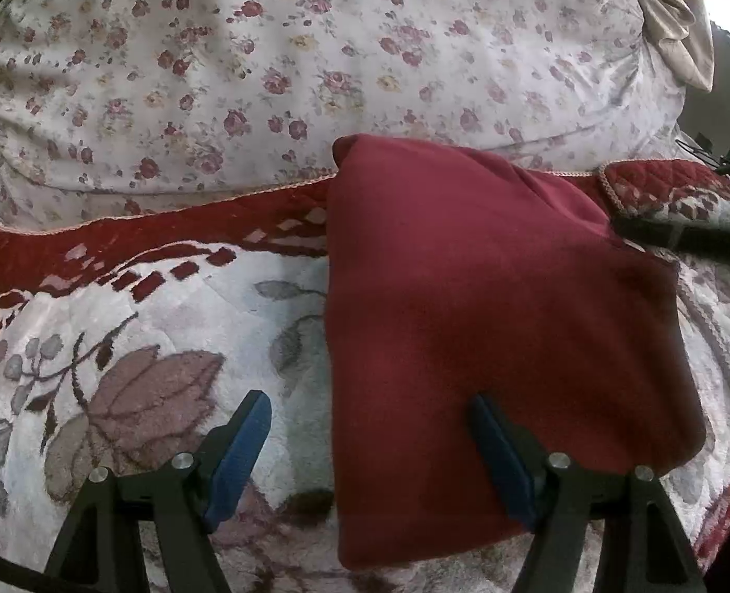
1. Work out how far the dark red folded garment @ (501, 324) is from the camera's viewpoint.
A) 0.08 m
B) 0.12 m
B)
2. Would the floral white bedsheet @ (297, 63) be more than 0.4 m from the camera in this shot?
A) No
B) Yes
A)
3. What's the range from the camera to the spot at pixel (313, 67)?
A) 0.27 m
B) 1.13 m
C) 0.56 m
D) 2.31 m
A)
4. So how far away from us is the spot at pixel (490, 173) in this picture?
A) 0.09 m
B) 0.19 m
B)
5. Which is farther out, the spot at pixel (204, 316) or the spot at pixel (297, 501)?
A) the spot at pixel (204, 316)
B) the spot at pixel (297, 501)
A)
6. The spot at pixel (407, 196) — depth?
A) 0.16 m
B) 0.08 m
A)
